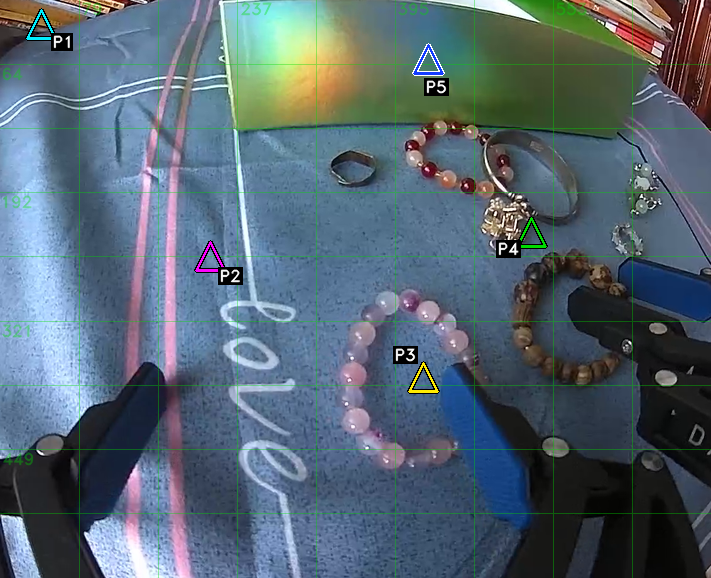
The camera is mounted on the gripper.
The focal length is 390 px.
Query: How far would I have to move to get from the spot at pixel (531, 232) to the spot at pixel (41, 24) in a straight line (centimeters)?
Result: 52.6 cm
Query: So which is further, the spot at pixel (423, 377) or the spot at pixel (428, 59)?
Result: the spot at pixel (428, 59)
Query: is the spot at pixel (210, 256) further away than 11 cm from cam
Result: yep
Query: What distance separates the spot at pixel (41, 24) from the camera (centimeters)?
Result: 25.2 cm
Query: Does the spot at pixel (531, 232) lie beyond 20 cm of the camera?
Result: nope
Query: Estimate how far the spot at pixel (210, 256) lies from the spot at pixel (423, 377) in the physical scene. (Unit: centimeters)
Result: 9.1 cm
